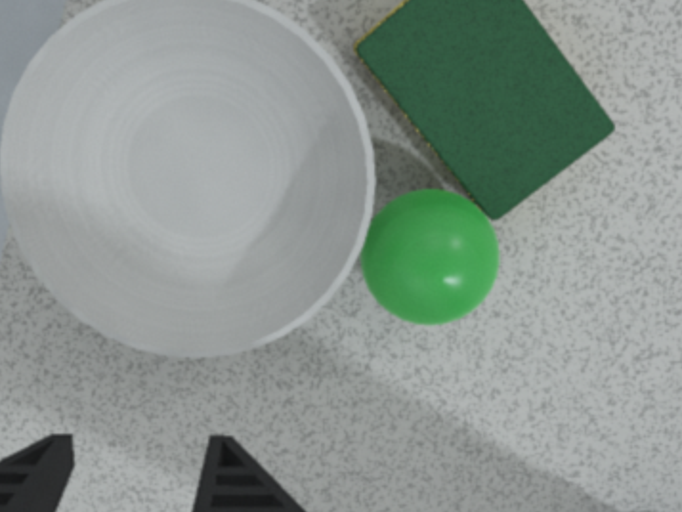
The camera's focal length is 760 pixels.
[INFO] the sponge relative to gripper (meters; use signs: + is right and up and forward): 0.102, 0.052, 0.191
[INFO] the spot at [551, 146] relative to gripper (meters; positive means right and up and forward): 0.131, 0.028, 0.191
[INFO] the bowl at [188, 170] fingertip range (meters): 0.220
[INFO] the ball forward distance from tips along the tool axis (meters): 0.164
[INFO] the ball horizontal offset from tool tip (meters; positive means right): 0.080
